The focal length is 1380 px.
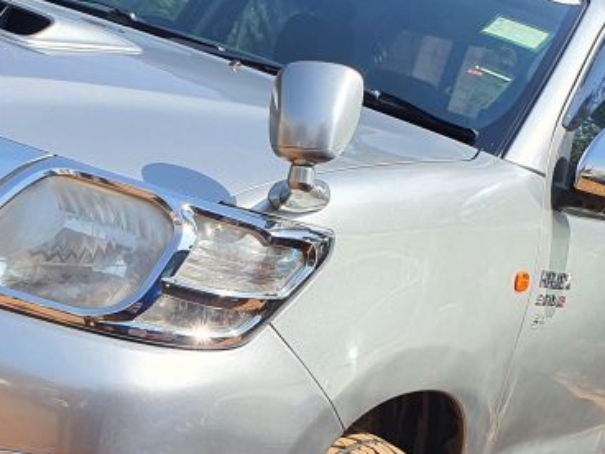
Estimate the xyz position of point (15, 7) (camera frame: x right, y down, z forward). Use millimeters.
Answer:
(-570, -437, 2736)

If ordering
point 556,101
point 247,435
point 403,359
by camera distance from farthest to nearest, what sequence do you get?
point 556,101 > point 403,359 > point 247,435

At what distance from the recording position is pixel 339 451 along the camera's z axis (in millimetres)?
2291

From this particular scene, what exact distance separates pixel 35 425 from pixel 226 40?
1701mm

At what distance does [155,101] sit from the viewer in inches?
93.7

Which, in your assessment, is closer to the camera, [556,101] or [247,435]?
[247,435]

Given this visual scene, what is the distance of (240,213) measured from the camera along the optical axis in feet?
6.67

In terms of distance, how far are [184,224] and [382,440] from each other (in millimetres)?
742

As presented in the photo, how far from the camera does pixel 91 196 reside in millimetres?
1996

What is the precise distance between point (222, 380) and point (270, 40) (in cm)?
156

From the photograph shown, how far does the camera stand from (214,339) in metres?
1.94

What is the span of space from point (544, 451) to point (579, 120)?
77 cm

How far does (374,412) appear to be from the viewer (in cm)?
253

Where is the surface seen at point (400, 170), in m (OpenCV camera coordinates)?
(0.17, -0.10, 2.49)

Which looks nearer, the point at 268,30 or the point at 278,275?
the point at 278,275

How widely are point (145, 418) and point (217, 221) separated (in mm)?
326

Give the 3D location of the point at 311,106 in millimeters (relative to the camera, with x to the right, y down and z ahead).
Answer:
(13, -184, 2138)

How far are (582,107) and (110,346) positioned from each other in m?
1.72

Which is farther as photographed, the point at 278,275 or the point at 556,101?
the point at 556,101

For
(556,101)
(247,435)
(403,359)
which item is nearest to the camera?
(247,435)

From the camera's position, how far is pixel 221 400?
1.92 meters

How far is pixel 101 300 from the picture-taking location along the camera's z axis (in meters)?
1.93

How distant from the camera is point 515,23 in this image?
10.9ft
